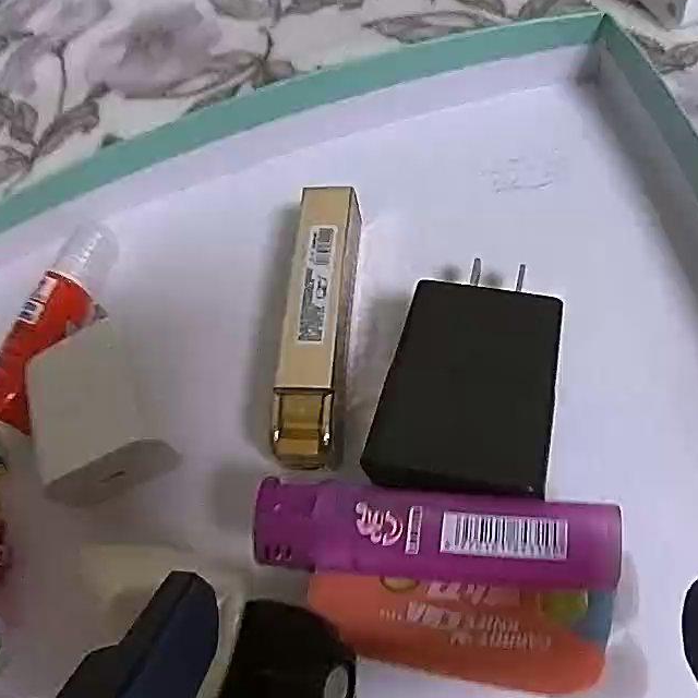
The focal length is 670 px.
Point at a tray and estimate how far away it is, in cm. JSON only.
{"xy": [542, 145], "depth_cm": 20.8}
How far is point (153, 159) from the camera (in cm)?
20.3
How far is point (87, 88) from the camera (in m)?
0.250
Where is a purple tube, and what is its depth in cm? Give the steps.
Location: (536, 544)
Endpoints: (253, 520), (620, 550)
Span in pixels = sqrt((620 - 253)^2 + (550 - 520)^2) = 368 px
True span ≈ 7.8 cm
Depth = focal length * true span / span in pixels = 670 * 7.8 / 368 = 14.2 cm
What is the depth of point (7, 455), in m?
0.189
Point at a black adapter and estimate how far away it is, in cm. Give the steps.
Location: (469, 396)
Endpoints: (389, 370), (554, 387)
Span in pixels = sqrt((554 - 389)^2 + (387 - 370)^2) = 166 px
True span ≈ 3.8 cm
Depth = focal length * true span / span in pixels = 670 * 3.8 / 166 = 15.3 cm
